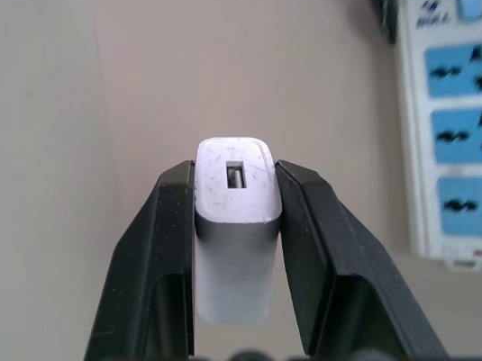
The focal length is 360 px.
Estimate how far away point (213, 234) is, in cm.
8.5
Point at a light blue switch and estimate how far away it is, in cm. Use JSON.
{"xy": [470, 0], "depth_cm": 21.4}
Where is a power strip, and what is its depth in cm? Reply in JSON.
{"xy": [442, 19], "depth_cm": 21.8}
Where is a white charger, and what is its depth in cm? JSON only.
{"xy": [238, 198], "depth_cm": 8.8}
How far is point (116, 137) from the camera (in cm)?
32.8
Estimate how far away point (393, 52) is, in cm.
25.9
